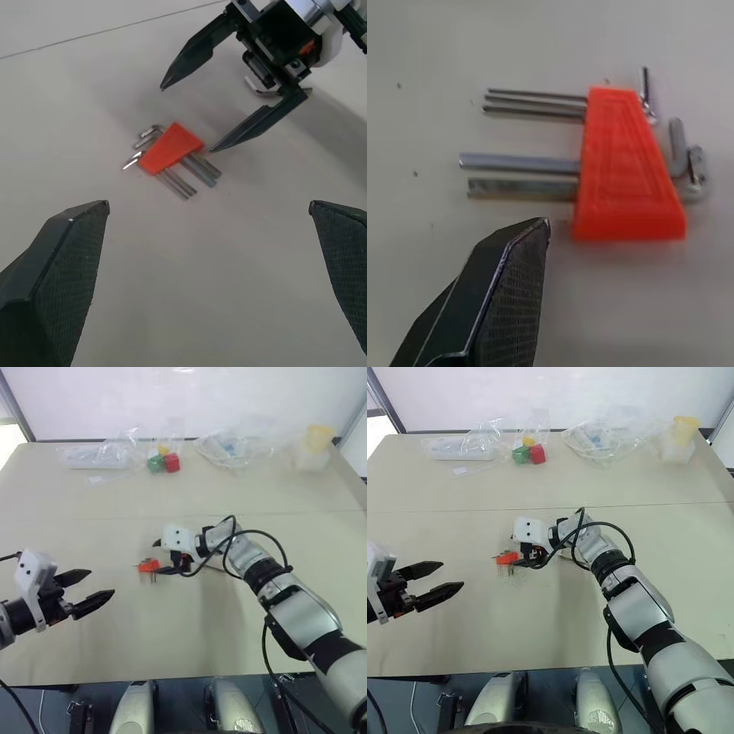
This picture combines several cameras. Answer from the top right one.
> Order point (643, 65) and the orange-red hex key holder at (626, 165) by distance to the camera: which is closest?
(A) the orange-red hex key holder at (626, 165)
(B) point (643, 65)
A
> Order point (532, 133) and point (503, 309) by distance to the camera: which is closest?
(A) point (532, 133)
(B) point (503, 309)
B
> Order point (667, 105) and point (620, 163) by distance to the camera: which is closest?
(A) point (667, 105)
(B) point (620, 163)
B
